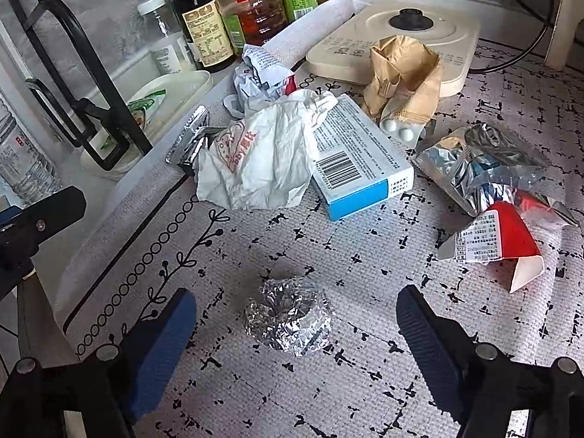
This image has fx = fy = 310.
- Can the camera see the crumpled foil ball right now?
- yes
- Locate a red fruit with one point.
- not in frame
- Locate a crumpled white plastic bag and estimate the distance from the camera (cm).
- (264,162), 21.6 centimetres
- Give the pixel coordinates of the blue-and-white carton.
- (361,162)
- Locate a silver foil packet and estimate the distance from the camera (cm).
- (479,162), 17.5 centimetres
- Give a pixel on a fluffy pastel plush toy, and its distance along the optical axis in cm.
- not visible
